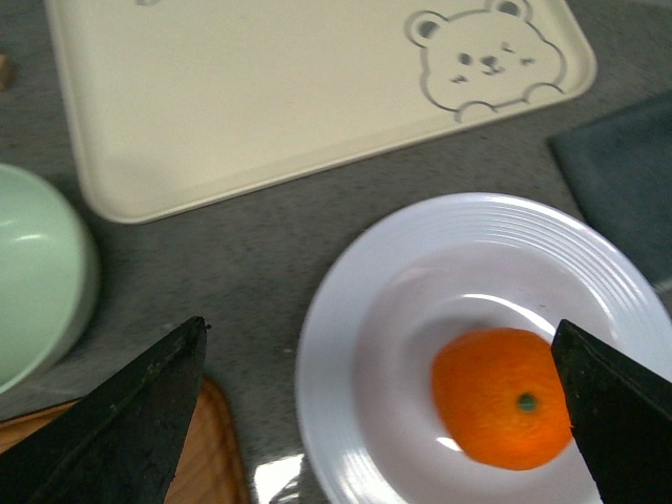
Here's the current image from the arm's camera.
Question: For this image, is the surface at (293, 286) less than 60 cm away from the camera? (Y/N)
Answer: Y

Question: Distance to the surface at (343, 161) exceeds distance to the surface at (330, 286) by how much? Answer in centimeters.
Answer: The surface at (343, 161) sits 5.1 cm further back.

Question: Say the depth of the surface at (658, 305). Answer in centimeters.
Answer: It's about 23.8 cm away.

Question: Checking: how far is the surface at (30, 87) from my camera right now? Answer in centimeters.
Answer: 30.6 cm.

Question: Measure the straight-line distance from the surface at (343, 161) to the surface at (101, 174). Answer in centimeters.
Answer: approx 16.6 cm

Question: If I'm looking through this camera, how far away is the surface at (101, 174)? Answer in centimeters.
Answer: Roughly 28.4 cm from the viewpoint.

